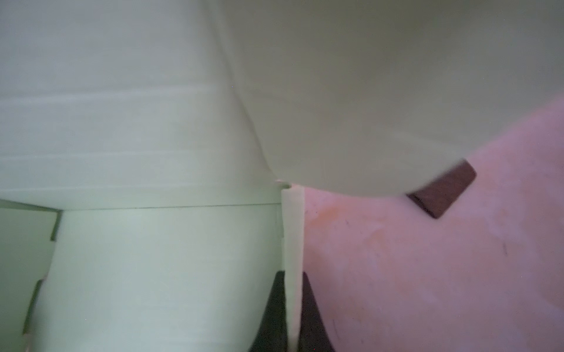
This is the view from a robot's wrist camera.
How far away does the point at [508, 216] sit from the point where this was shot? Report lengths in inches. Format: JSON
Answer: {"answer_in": 3.5}
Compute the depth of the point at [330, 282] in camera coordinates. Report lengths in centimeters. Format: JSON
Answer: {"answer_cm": 9.9}
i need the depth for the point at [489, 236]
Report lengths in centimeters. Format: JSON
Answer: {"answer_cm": 8.9}
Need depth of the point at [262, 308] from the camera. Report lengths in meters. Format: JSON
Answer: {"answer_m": 0.107}
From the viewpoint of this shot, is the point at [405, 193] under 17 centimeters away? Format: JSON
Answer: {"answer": true}
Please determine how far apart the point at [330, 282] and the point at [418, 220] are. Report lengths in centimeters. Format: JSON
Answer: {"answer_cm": 5.2}
